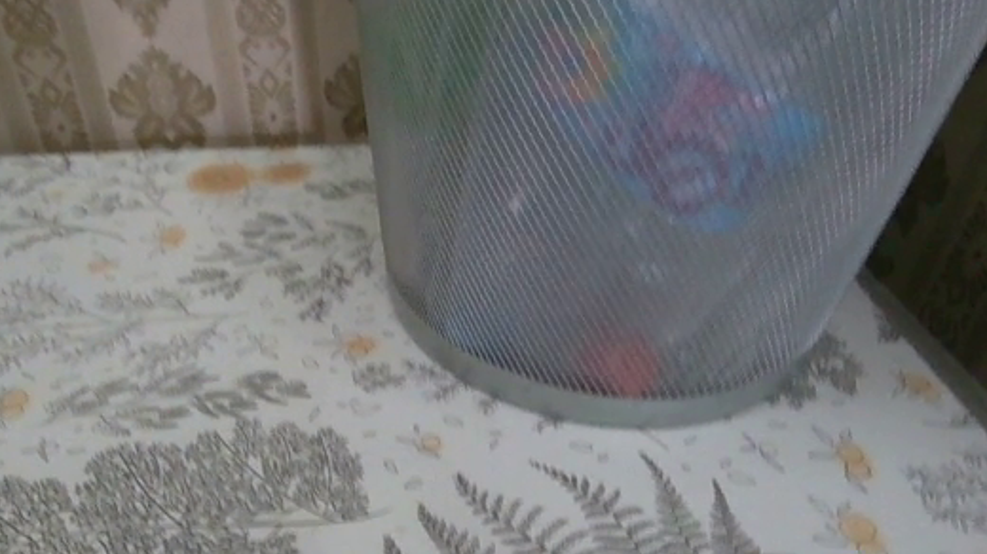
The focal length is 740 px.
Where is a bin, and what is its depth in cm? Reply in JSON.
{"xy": [672, 152], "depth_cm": 22.1}
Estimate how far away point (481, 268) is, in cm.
27.6
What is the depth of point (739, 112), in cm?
20.9
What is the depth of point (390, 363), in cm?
32.8
